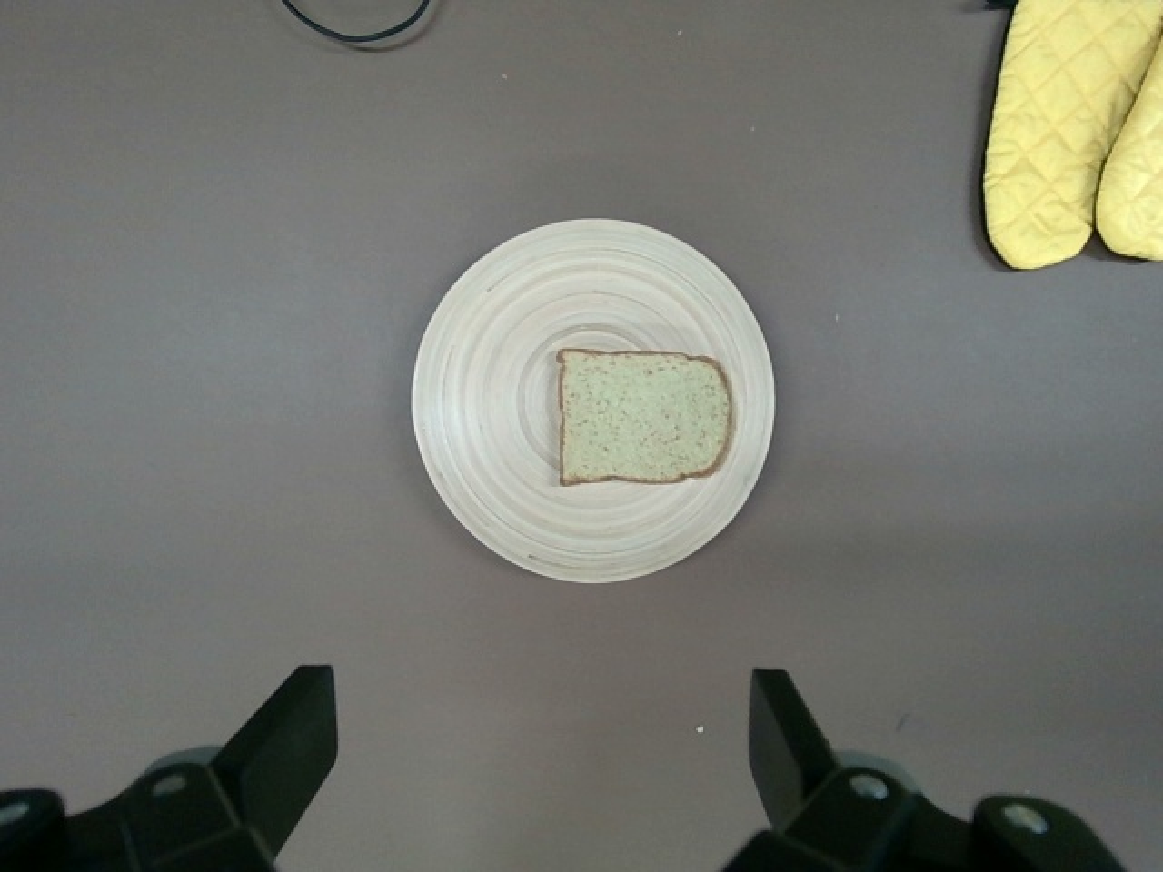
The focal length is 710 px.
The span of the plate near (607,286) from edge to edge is 30.4 centimeters.
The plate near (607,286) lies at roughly 60.0 centimeters from the camera.
